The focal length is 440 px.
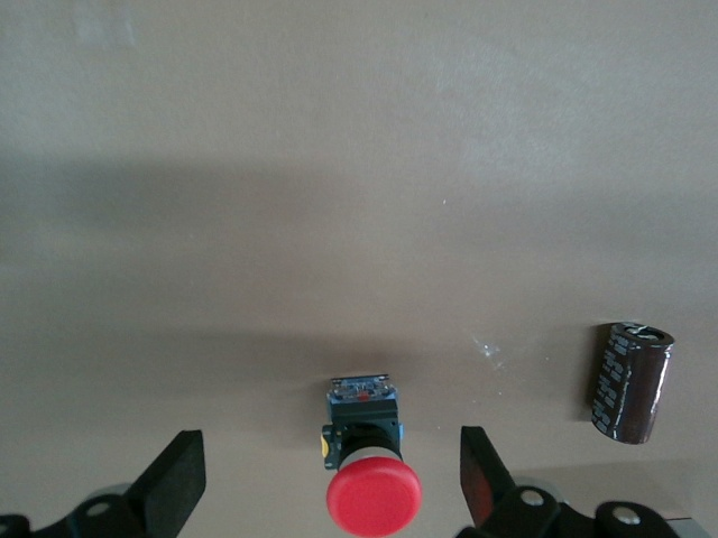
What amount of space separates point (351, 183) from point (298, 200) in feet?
0.088

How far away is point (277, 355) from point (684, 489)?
0.919ft

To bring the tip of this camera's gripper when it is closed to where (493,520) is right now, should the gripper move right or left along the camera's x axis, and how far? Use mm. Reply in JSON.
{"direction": "right", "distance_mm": 39}

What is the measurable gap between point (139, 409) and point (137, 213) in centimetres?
10.8

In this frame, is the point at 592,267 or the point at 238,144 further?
the point at 592,267

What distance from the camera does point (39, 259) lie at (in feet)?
0.684

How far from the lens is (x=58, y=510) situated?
0.248m

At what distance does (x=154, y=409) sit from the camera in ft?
0.773

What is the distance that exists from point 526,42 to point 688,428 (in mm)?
252

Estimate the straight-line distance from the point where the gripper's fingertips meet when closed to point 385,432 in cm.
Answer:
4.9

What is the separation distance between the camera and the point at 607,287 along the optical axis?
23.8 cm

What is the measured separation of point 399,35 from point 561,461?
0.852 ft

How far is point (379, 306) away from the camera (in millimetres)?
230

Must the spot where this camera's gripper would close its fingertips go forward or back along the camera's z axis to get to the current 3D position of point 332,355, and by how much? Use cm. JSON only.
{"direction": "forward", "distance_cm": 7.2}

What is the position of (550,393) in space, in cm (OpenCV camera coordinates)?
(11.0, 7.1, 25.4)

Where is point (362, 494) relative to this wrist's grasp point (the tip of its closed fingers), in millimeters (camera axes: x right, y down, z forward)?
(10, 26, 9)

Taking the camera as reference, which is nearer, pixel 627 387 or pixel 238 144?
pixel 238 144

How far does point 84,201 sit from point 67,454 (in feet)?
0.468

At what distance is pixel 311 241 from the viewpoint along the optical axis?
21.7 centimetres

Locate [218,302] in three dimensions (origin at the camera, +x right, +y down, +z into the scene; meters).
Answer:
(-0.074, 0.014, 0.222)

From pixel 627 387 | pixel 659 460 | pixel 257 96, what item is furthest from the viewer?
pixel 659 460

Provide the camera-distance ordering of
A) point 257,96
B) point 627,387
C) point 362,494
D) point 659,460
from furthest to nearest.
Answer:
point 659,460, point 627,387, point 257,96, point 362,494

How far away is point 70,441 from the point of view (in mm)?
236

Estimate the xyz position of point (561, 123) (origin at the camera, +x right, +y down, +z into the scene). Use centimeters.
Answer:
(9.7, -7.4, 21.1)

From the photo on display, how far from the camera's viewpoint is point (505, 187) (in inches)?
8.58

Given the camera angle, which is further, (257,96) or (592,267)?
(592,267)

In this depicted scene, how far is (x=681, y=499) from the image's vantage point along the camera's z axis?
11.27 inches
